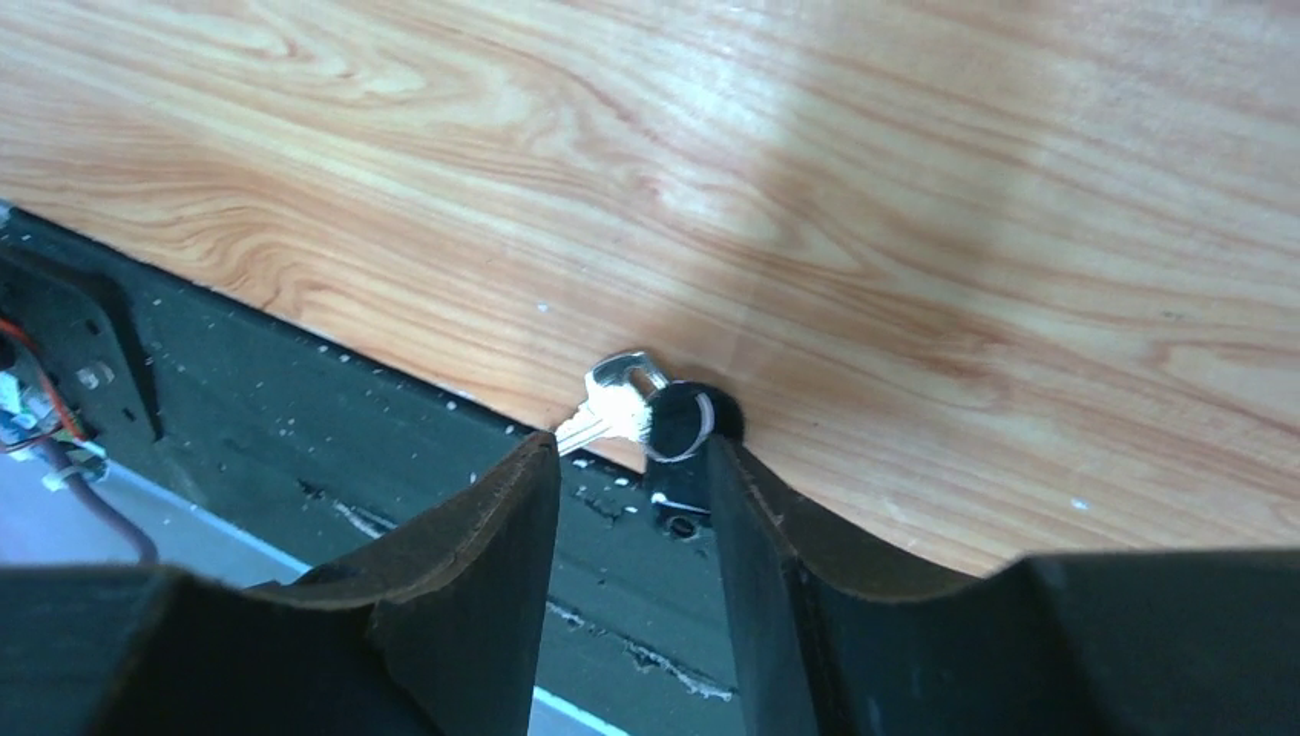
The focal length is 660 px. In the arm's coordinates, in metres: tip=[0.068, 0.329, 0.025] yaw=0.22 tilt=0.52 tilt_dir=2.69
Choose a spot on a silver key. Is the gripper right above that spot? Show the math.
Silver key: pixel (610, 414)
Going straight down, the gripper lands at: (632, 423)
Offset right in the image ≈ -0.006 m
Offset up in the image ≈ -0.001 m
Image right, in the arm's axes = (cos(yaw), sin(yaw)) = (cos(0.22), sin(0.22)) = (0.976, 0.218)
Image up, in the arm's axes = (-sin(yaw), cos(yaw)) = (-0.218, 0.976)
Move = offset right · image right + offset up · image up = -0.006 · (0.976, 0.218) + (-0.001) · (-0.218, 0.976) = (-0.006, -0.002) m
Goal = tip + move = (0.068, 0.329) + (-0.006, -0.002) = (0.062, 0.327) m
Length of the move = √((-0.006)² + (-0.002)²) = 0.006 m
Lined up (within 0.02 m)? 0.006 < 0.02, so yes
